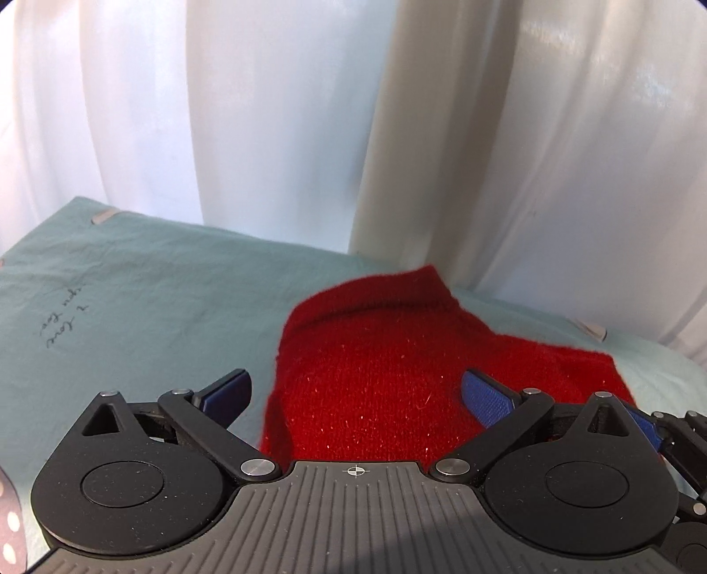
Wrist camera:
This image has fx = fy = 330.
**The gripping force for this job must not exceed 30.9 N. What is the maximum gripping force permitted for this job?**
The maximum permitted gripping force is 30.9 N.

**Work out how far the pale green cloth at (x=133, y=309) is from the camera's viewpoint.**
10 inches

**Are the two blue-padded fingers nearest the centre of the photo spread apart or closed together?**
Spread apart

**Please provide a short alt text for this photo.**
Gripper over red knitted fabric near a white curtain

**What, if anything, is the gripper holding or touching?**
No clear grip; red knitted fabric lies at the fingers

